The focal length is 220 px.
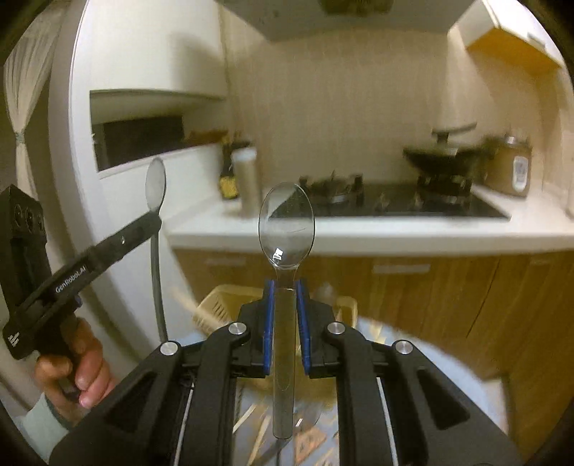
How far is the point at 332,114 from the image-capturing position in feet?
2.88

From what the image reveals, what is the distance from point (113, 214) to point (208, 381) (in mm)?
614

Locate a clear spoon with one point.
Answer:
[286,229]

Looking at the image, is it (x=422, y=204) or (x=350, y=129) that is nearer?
(x=422, y=204)

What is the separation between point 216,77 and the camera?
839mm

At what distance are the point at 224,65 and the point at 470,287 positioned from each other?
4.566 ft

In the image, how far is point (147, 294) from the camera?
56.8cm

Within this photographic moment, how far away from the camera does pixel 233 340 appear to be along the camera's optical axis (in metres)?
0.07

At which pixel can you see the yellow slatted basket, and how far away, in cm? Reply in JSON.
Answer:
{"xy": [219, 305], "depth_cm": 28.6}

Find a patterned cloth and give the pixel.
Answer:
(309, 439)

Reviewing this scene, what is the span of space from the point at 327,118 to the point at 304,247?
93.7 cm

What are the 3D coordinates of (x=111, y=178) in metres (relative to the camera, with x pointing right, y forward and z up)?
(-0.478, 0.452, 0.152)

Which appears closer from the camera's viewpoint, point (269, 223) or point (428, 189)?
point (269, 223)

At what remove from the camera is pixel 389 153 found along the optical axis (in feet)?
2.85

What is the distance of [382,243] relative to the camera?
447 millimetres

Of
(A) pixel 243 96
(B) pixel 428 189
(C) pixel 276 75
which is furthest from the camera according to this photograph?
(A) pixel 243 96

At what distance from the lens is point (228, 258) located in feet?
2.02

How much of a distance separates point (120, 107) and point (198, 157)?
1.333 ft

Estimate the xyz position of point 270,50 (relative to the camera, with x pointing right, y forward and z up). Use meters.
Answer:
(-0.075, 0.804, 0.896)

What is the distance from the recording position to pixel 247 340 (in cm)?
7.7
